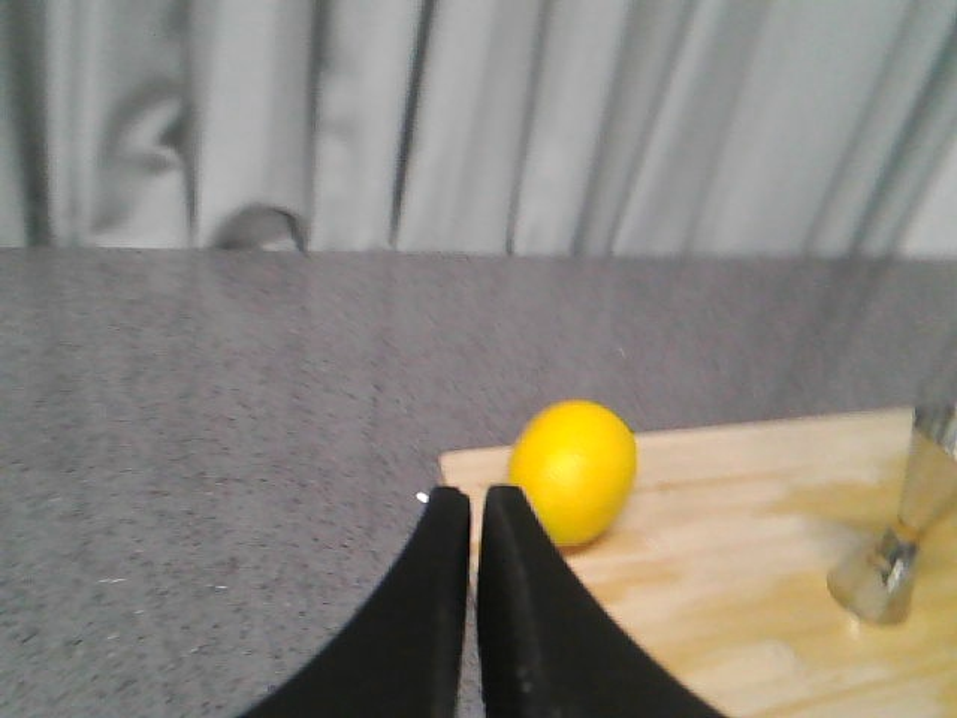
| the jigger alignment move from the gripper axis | 0.206 m to the right and 0.185 m down |
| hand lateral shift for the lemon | 0.051 m to the right |
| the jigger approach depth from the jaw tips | 0.214 m |
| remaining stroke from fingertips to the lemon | 0.227 m |
